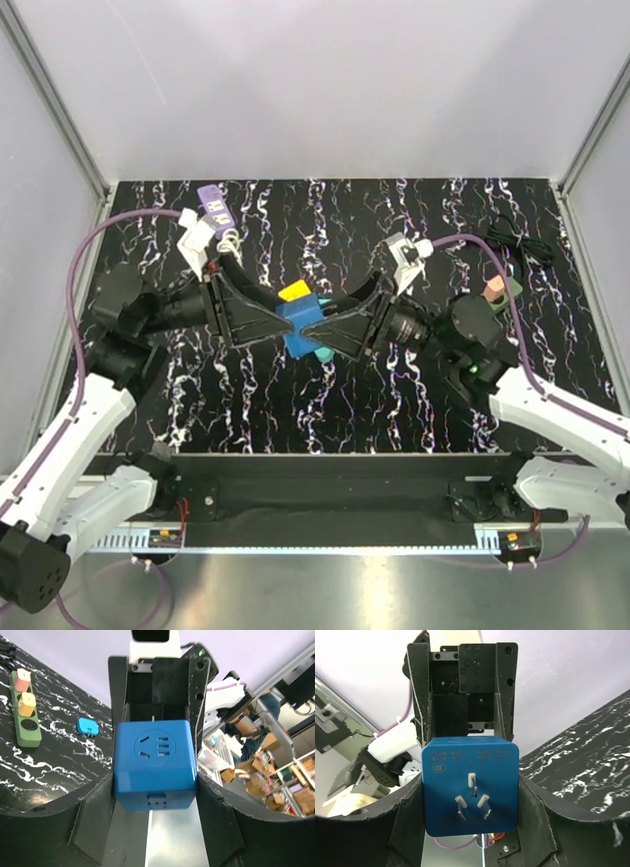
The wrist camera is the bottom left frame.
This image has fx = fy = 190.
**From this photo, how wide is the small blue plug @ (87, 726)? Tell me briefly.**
A gripper closing on the small blue plug @ (87, 726) needs an opening of about 72 mm.

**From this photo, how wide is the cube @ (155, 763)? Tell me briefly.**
A gripper closing on the cube @ (155, 763) needs an opening of about 58 mm.

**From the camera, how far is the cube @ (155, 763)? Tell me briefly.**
The range from the camera to the cube @ (155, 763) is 137 mm.

